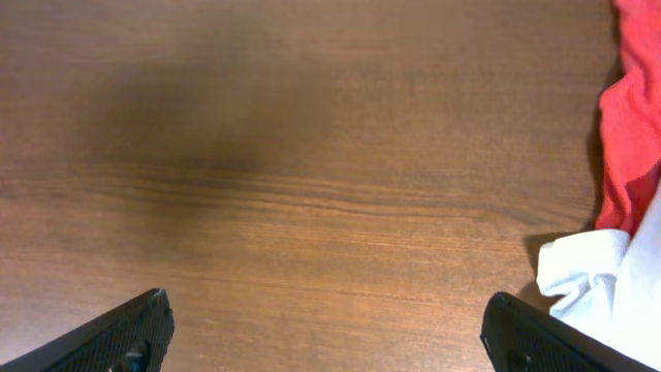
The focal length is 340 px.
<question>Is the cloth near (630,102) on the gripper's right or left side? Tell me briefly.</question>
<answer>The cloth near (630,102)? right.</answer>
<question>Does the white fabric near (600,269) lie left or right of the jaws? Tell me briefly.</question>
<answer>I'm going with right.</answer>
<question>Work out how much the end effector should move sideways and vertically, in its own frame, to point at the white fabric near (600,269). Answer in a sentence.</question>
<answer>It's 222 mm to the right and 104 mm down in the gripper's frame.</answer>
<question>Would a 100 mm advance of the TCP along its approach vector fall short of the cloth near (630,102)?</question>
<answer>yep</answer>
